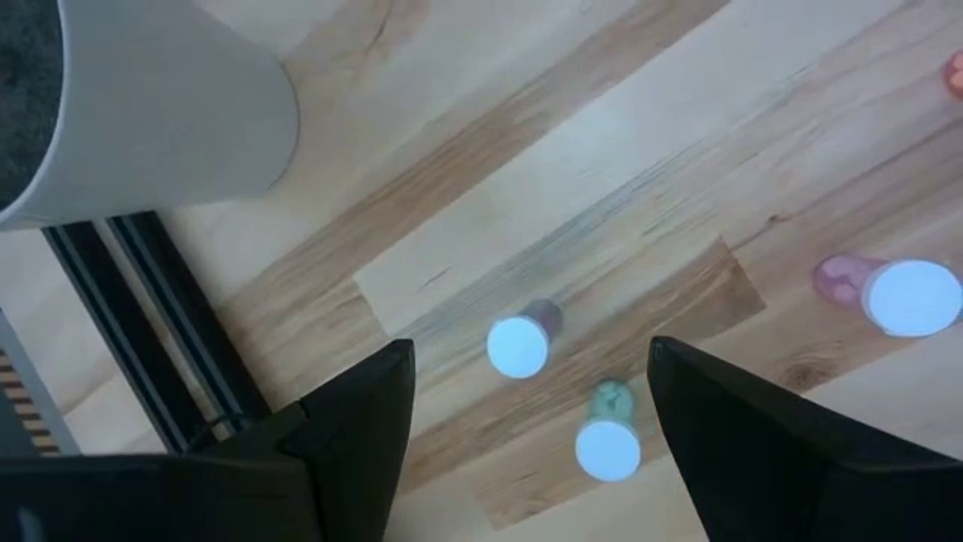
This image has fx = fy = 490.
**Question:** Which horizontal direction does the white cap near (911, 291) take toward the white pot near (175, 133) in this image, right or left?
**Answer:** left

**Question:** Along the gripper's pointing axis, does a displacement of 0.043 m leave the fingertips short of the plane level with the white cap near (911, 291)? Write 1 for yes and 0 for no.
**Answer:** 1

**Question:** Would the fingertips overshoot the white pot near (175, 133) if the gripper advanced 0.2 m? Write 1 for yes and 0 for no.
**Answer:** 1

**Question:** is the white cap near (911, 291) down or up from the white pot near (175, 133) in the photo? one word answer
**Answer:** down

